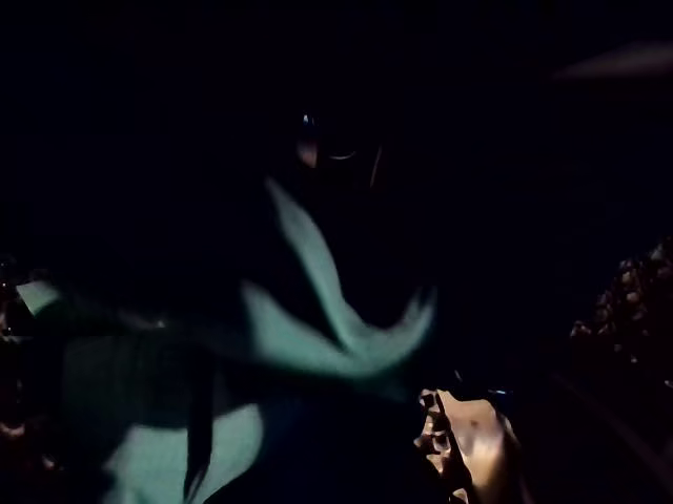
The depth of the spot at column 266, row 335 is 8 centimeters.
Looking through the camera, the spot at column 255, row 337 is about 7 centimeters away.
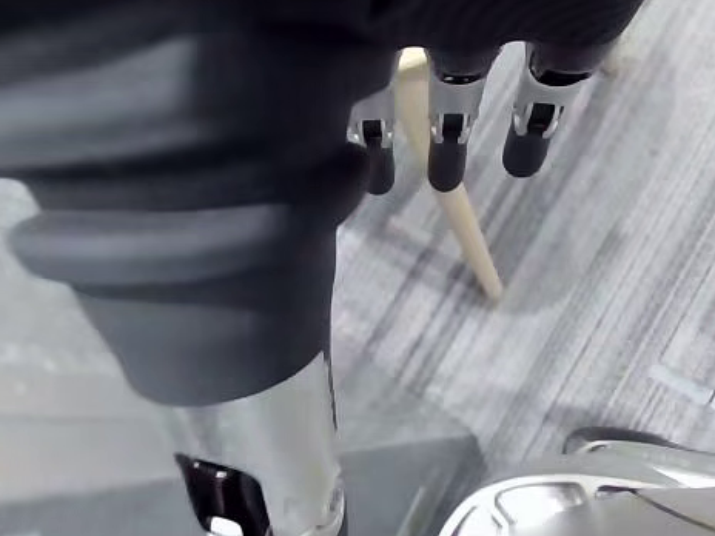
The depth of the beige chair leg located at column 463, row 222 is 41 centimeters.
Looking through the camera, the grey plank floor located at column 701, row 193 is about 55 centimeters away.
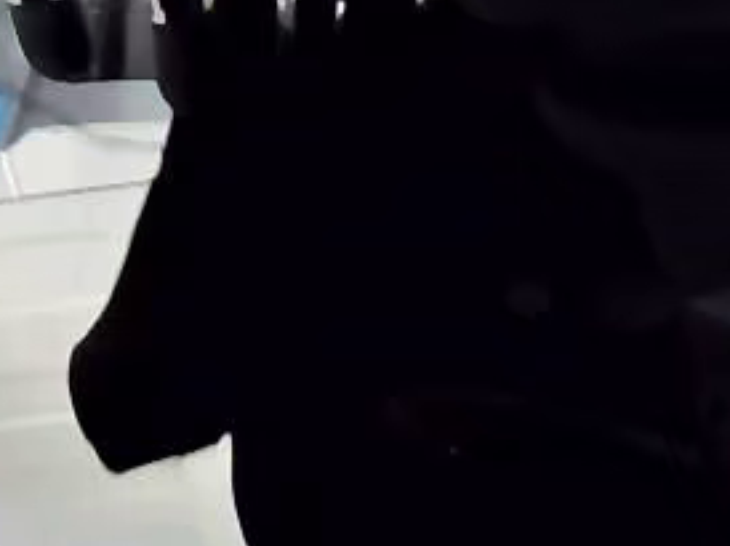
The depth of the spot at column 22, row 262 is 44 centimeters.
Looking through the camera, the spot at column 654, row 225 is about 7 centimeters away.
